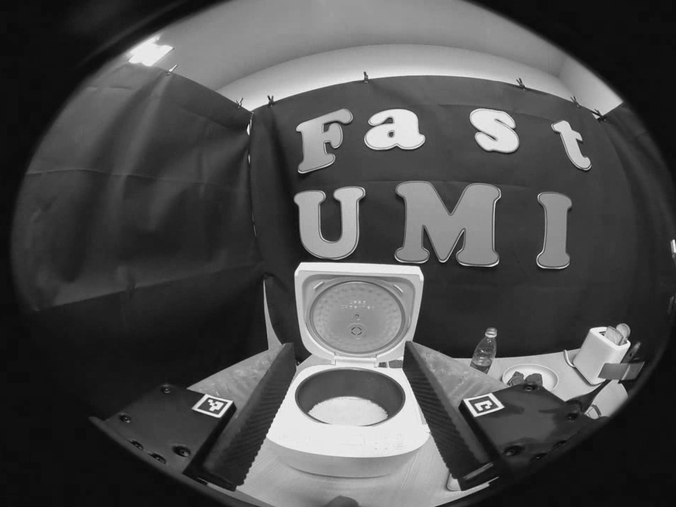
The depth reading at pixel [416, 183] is 70.0 centimeters.
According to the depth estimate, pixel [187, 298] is 65.6 centimeters from the camera.
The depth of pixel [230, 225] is 90.4 centimeters.
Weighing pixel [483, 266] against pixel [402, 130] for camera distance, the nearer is pixel [483, 266].
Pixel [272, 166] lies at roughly 101.6 centimeters from the camera.
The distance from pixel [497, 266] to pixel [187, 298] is 105.8 centimeters.
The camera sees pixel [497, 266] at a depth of 59.3 centimeters.
